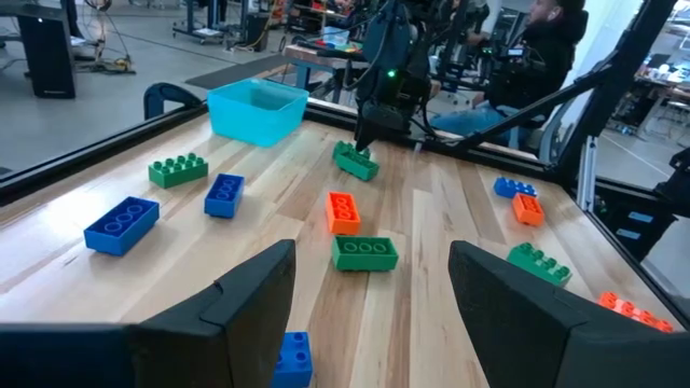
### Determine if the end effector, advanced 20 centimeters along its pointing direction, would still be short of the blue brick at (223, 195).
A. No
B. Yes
B

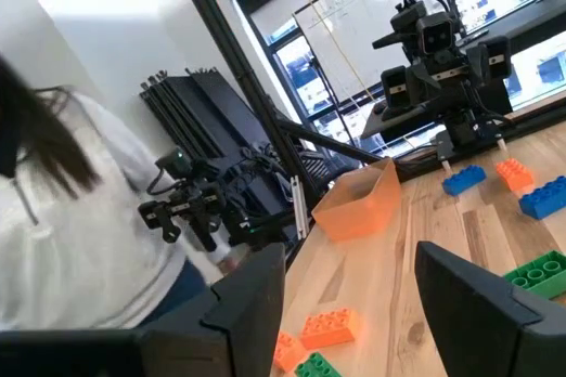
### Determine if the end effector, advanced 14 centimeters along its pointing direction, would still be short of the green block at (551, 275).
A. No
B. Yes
B

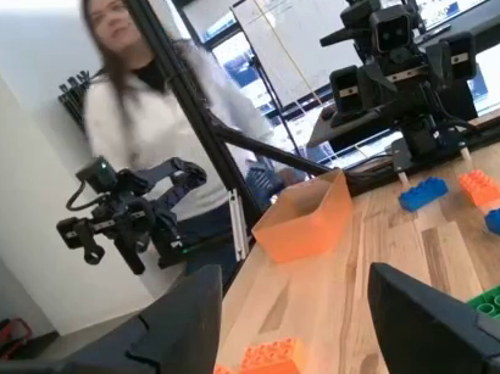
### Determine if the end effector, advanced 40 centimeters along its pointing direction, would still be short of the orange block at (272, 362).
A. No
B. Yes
A

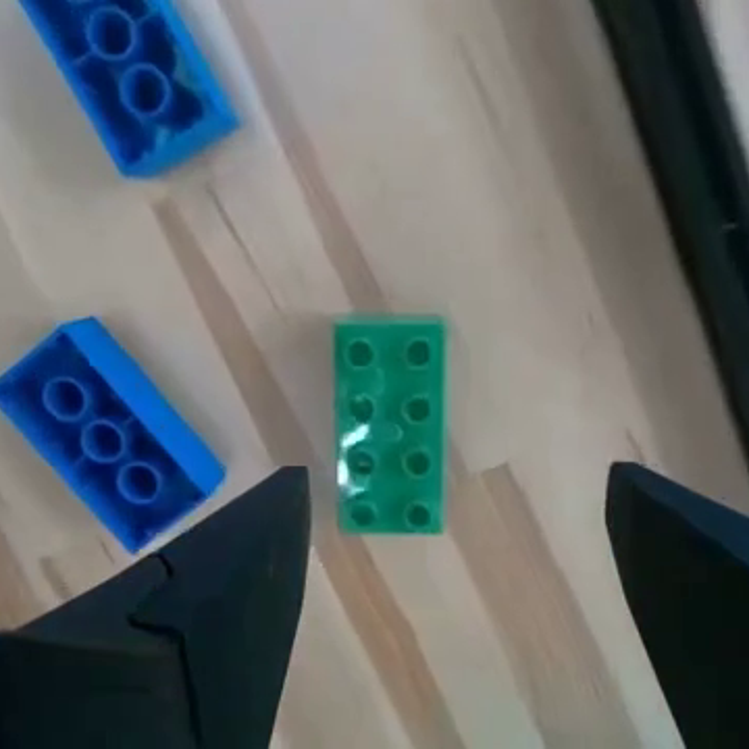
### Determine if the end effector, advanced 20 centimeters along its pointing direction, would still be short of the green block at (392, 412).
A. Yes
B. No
B

